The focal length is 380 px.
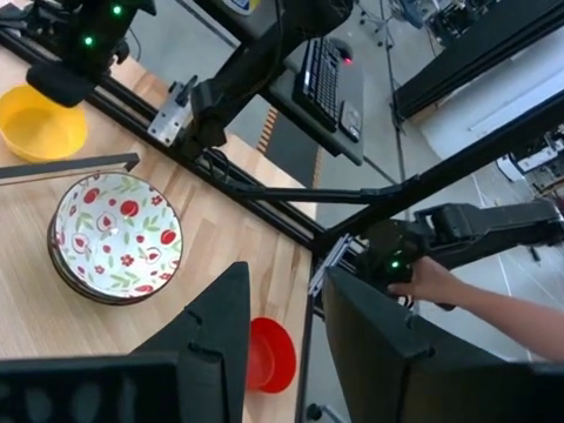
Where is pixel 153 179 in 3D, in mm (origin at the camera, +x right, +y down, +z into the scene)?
(-233, -58, 673)

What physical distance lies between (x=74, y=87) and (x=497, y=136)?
2.033 feet

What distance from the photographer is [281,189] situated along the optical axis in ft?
2.592

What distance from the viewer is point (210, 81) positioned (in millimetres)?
658

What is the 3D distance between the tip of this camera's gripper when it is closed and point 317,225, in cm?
79.7

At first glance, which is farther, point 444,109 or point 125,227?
point 444,109

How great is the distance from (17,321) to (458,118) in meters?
4.626

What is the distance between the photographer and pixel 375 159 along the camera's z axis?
132.39 inches

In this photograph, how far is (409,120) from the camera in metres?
4.445

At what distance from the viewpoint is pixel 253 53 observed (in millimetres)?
599

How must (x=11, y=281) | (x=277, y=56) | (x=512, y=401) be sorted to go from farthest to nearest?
(x=277, y=56) > (x=11, y=281) > (x=512, y=401)

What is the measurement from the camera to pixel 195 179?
743 millimetres

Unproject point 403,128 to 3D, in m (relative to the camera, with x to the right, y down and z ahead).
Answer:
(1.305, -0.897, 4.218)

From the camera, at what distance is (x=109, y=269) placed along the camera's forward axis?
0.357 meters

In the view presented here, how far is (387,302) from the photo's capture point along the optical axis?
3.25 inches

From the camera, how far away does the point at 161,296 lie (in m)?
0.421

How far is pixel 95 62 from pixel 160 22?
2.057 metres

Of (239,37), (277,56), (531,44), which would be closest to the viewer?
(277,56)

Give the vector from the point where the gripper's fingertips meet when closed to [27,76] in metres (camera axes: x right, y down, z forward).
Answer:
(-0.312, -0.184, 0.330)

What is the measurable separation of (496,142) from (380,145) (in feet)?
10.091

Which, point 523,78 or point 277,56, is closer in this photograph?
point 277,56

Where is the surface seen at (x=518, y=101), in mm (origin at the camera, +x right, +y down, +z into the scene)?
(2340, -1090, 3918)

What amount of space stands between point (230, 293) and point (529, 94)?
4617 millimetres

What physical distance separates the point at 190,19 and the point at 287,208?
7.058ft

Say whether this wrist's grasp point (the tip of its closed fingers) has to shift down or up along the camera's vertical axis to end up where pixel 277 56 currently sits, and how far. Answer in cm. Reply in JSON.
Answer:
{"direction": "up", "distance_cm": 26.0}

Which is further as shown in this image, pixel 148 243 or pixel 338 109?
pixel 338 109

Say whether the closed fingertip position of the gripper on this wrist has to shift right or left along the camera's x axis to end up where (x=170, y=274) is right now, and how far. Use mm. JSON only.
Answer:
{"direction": "left", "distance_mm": 109}
